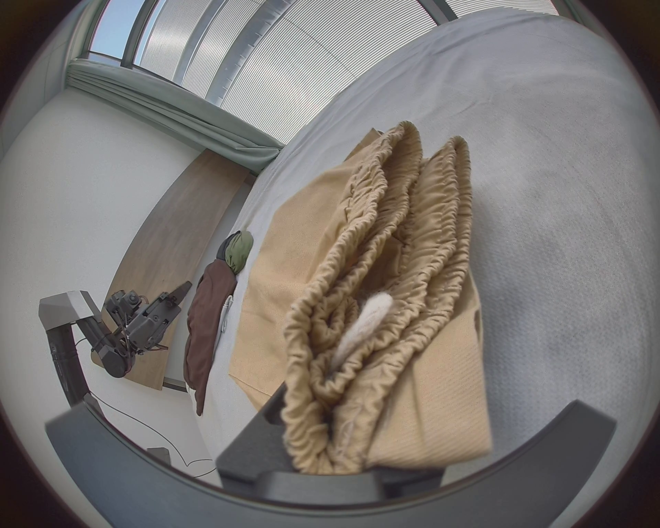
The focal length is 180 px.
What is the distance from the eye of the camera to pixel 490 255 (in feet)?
0.22

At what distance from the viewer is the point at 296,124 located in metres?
0.98

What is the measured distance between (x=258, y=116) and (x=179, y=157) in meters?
0.62

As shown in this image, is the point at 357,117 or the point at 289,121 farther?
the point at 289,121

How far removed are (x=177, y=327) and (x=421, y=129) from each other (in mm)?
1082

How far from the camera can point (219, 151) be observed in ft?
3.18

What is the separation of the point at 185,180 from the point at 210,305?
3.280 ft

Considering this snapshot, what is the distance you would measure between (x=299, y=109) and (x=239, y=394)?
4.421 feet

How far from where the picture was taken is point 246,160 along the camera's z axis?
3.451 feet

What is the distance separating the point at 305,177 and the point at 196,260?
844 millimetres

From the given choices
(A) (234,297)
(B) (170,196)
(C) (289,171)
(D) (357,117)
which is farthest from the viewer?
(B) (170,196)

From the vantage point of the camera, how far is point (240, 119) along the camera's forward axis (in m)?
0.87

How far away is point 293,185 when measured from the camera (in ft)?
1.22

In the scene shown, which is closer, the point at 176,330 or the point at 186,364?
the point at 186,364

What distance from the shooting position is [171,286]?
2.294ft

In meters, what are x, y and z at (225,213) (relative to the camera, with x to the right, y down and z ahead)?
(-0.661, -0.326, 1.018)

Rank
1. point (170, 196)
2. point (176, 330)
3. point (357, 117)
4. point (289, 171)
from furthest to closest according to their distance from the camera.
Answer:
1. point (170, 196)
2. point (176, 330)
3. point (289, 171)
4. point (357, 117)

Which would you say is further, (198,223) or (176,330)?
(198,223)

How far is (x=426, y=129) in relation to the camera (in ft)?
0.42

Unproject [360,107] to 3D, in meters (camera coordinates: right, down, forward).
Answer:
(0.068, -0.333, 0.299)

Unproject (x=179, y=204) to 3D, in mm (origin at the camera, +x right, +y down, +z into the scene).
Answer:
(-876, -351, 820)

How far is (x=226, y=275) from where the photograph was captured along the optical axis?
0.43 meters

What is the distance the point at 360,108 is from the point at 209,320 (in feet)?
1.94
